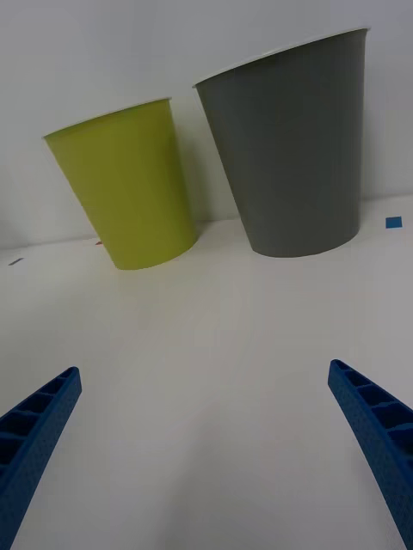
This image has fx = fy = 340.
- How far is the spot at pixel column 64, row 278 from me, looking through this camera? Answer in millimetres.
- It's 616 mm away.
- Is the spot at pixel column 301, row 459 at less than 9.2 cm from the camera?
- nope
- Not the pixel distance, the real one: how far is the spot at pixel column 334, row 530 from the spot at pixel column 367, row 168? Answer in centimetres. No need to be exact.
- Roughly 51 cm in a straight line.
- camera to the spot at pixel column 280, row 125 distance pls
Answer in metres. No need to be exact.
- Roughly 0.36 m from the viewpoint.
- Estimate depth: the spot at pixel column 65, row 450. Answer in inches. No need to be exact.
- Approximately 10 in.
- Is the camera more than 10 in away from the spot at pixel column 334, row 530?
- nope
